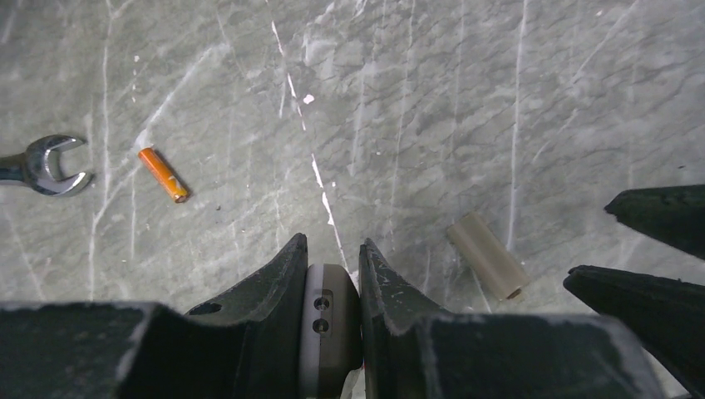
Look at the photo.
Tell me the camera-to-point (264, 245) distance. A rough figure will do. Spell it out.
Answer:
two hundred forty-four millimetres
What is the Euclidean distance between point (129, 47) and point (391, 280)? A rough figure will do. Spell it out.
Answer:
two hundred sixty-six millimetres
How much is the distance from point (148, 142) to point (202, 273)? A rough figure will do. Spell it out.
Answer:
ninety-nine millimetres
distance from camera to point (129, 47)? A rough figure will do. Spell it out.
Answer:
two hundred fifty-four millimetres
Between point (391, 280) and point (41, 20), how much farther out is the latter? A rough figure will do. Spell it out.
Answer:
one hundred sixty millimetres
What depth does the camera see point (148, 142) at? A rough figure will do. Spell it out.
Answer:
two hundred fifty-one millimetres
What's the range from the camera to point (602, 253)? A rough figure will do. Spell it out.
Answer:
two hundred thirty-one millimetres
